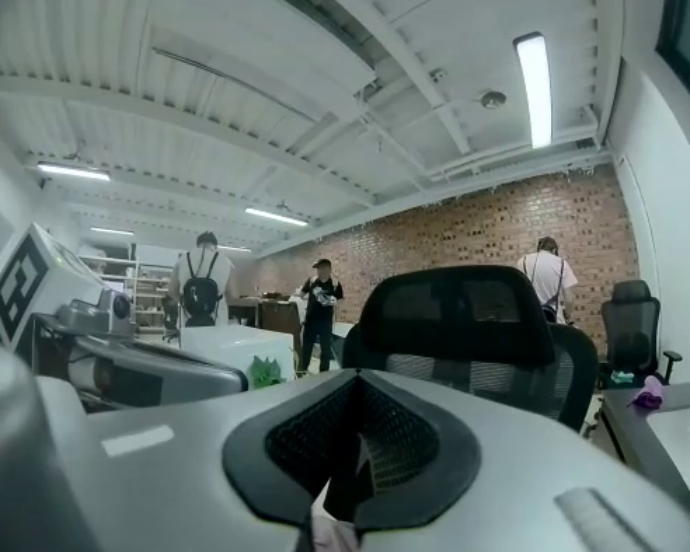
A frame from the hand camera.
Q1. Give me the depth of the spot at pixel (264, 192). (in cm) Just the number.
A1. 348.2

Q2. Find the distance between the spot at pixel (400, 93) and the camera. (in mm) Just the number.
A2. 1489

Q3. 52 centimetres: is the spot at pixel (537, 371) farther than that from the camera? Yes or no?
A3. no

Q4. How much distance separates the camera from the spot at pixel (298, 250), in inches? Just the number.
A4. 204.4

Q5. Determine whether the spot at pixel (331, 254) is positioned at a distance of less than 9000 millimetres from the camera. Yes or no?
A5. yes

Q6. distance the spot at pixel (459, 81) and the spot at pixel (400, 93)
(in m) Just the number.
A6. 0.534

